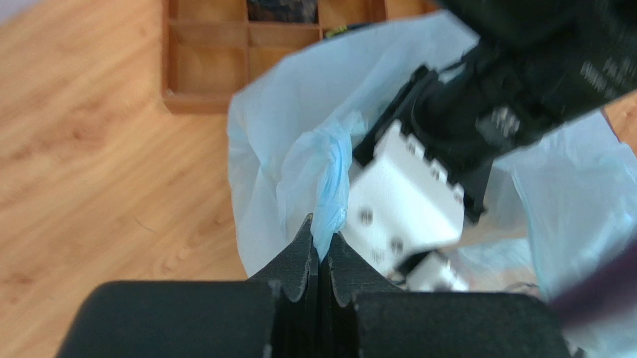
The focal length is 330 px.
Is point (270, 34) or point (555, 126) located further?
point (270, 34)

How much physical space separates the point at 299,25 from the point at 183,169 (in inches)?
8.36

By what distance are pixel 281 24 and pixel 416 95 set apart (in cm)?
23.9

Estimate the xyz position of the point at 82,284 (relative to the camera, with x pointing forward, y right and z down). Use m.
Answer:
(0.344, -0.249, 0.112)

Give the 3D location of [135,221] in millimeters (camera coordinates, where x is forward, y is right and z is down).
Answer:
(362, -202, 47)

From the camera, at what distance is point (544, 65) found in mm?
137

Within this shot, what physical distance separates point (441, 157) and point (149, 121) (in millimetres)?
333

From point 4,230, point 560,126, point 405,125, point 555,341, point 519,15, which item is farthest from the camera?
point 4,230

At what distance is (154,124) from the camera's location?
1.249 ft

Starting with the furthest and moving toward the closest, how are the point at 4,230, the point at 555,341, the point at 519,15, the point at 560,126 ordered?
the point at 4,230 > the point at 560,126 > the point at 519,15 > the point at 555,341

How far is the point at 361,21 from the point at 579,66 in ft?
1.163

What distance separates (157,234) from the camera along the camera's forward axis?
363 millimetres

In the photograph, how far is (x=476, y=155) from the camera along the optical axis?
0.184 m

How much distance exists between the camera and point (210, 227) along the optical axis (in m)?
0.373

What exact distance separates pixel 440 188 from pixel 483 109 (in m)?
0.046

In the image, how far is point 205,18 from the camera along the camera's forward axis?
0.406 metres

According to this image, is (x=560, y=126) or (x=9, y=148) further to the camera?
(x=9, y=148)

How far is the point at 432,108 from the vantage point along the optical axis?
18.9 cm

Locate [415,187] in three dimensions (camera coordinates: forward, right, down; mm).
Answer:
(163, 48, 4)

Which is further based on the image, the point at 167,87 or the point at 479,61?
the point at 167,87

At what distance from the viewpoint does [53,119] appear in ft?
1.196

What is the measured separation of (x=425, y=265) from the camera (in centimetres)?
15.9

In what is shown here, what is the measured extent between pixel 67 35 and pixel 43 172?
162mm
